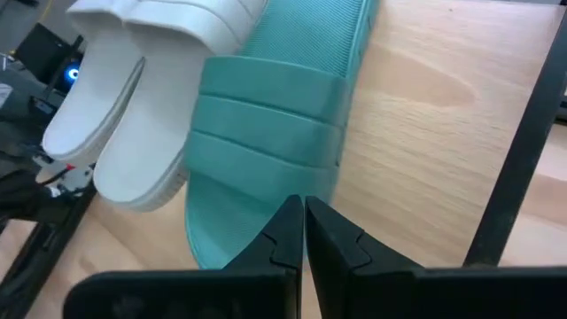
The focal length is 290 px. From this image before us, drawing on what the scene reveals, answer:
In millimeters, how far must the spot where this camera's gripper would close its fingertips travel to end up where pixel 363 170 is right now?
86

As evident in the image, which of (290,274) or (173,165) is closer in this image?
(290,274)

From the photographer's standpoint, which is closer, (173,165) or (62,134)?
(173,165)

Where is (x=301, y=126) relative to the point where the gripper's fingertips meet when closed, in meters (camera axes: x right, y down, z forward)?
(-0.001, -0.034, 0.036)

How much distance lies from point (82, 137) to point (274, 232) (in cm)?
25.4

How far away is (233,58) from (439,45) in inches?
5.35

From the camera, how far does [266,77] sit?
0.154m

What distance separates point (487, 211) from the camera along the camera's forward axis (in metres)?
0.152

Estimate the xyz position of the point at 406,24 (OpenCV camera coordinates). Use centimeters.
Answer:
(8.8, -9.4, 20.5)

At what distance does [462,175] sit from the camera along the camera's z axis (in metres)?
0.162

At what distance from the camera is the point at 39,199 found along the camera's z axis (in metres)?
0.436

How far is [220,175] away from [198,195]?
0.042m

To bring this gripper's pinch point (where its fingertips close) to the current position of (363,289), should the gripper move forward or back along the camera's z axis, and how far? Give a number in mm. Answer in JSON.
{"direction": "back", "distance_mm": 54}

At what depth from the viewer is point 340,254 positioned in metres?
0.066

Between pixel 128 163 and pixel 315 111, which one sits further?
pixel 128 163

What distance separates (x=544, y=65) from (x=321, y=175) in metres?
0.143

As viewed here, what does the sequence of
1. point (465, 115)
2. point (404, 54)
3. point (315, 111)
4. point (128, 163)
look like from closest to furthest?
1. point (315, 111)
2. point (465, 115)
3. point (404, 54)
4. point (128, 163)

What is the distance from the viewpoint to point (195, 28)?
19.7 cm

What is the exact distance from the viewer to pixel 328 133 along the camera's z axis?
0.148m

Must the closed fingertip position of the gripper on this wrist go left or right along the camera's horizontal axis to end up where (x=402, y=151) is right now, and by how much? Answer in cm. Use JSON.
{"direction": "right", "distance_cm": 6.4}

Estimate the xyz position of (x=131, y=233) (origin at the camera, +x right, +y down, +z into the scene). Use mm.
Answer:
(-231, 118, 439)

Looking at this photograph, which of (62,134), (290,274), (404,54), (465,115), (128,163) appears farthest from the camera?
(62,134)

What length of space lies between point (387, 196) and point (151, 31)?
0.729 ft

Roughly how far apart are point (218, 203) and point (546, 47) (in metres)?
0.215

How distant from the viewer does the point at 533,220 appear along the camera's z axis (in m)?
0.258

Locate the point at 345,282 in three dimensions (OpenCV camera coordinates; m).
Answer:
(0.014, 0.028, 0.064)

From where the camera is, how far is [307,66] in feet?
0.615
